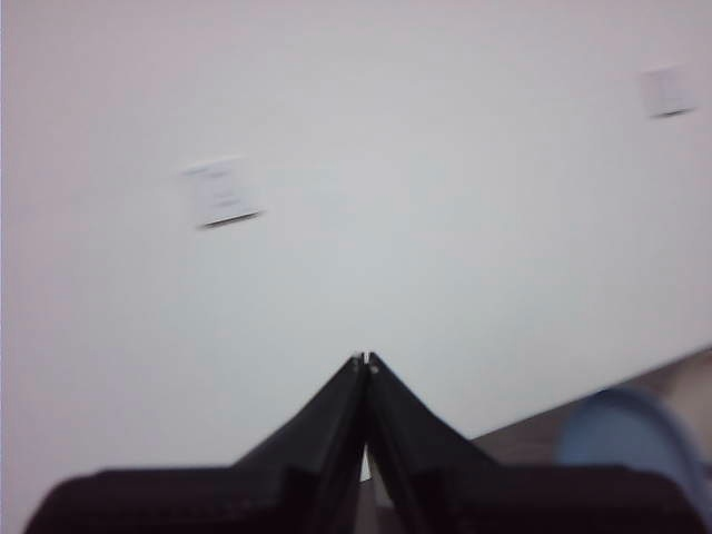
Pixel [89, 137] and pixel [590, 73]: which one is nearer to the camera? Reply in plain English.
Pixel [89, 137], it seems.
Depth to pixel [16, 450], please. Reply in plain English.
Looks like 26.0 in.
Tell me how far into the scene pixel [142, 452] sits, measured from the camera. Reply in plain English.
27.3 in, roughly.
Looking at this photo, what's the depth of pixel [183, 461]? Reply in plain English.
Estimated at 27.8 in.
